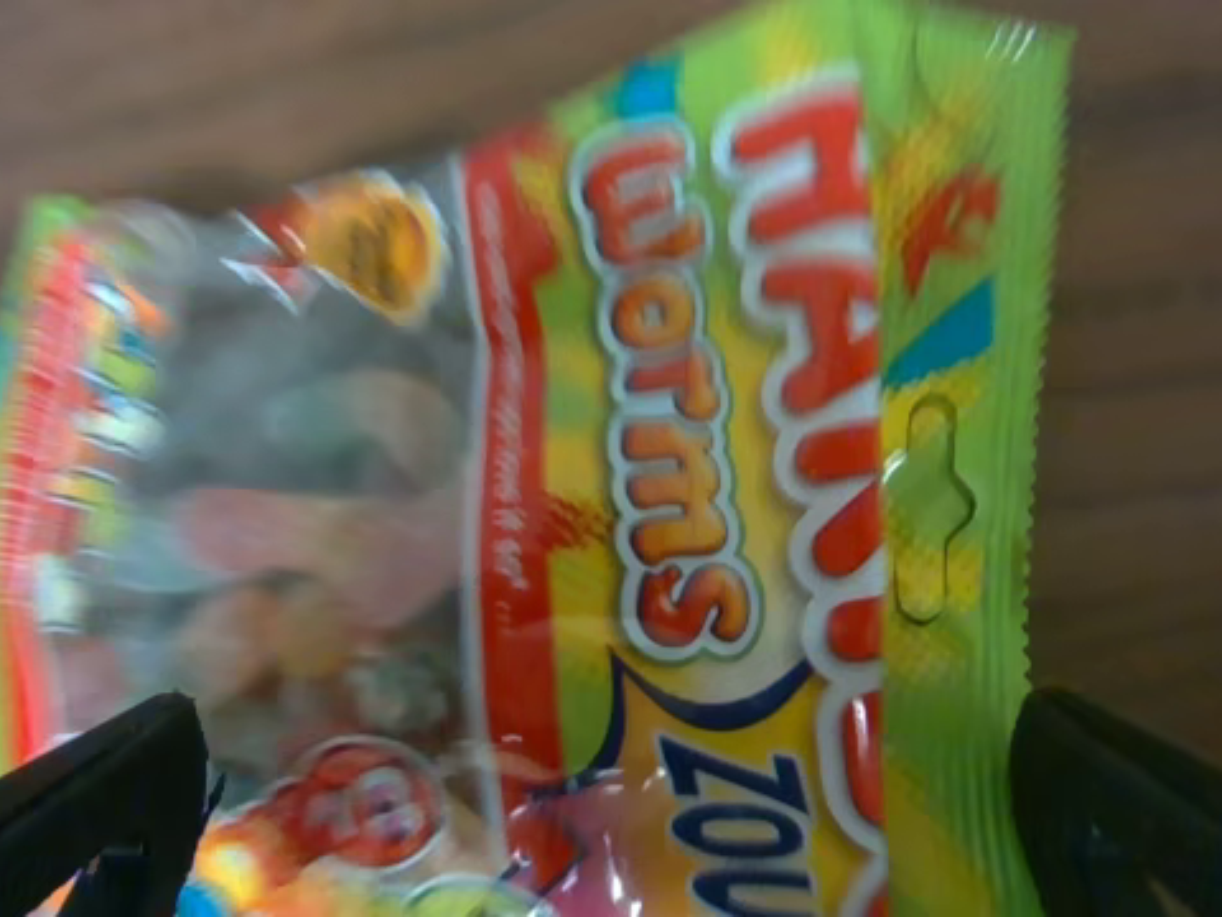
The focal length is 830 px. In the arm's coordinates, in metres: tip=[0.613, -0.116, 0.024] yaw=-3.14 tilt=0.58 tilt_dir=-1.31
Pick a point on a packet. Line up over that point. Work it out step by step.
Packet: at (492, 459)
Going straight down, the gripper lands at: (598, 752)
Gap right in the picture ≈ -0.015 m
Gap up in the picture ≈ 0.036 m
Picture right, in the arm's axes = (cos(yaw), sin(yaw)) = (cos(-3.14), sin(-3.14)) = (-1.000, -0.002)
Picture up, in the arm's axes = (-sin(yaw), cos(yaw)) = (0.002, -1.000)
Move = gap right * picture right + gap up * picture up = -0.015 * (-1.000, -0.002) + 0.036 * (0.002, -1.000) = (0.015, -0.036) m
Goal = tip + move = (0.613, -0.116) + (0.015, -0.036) = (0.628, -0.152) m
Length of the move = sqrt(0.015^2 + (-0.036)^2) = 0.039 m
Lined up already (within 0.02 m)? 0.039 >= 0.02, so no
